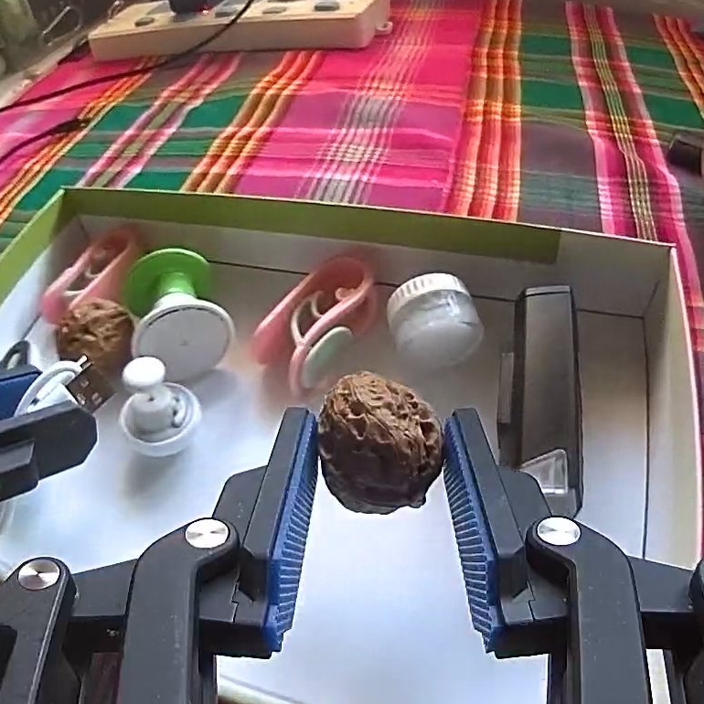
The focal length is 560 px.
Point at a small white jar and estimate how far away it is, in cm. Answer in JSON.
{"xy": [434, 312], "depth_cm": 16.2}
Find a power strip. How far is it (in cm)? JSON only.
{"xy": [242, 24], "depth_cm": 37.1}
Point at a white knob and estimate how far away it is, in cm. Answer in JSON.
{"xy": [155, 403], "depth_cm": 15.4}
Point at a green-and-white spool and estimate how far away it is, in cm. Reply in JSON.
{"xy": [174, 303], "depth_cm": 16.2}
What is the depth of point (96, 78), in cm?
40.1
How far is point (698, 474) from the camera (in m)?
0.11
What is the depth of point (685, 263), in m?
0.20
